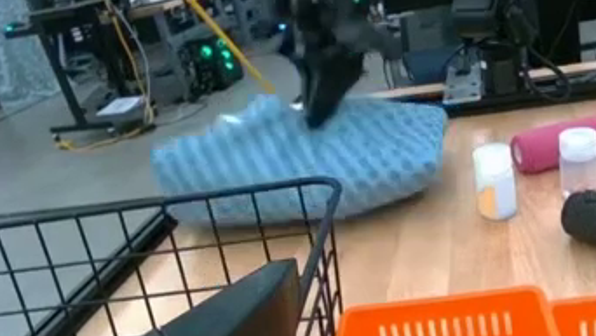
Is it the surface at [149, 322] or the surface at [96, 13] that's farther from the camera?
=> the surface at [96, 13]
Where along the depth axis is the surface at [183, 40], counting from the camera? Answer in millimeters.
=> about 5112 mm
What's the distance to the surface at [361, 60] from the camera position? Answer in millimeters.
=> about 545 mm
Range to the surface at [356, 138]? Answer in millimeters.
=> about 558 mm
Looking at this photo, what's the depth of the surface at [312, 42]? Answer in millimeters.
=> about 528 mm
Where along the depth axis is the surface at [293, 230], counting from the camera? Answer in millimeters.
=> about 547 mm
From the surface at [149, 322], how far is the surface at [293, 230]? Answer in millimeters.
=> about 149 mm
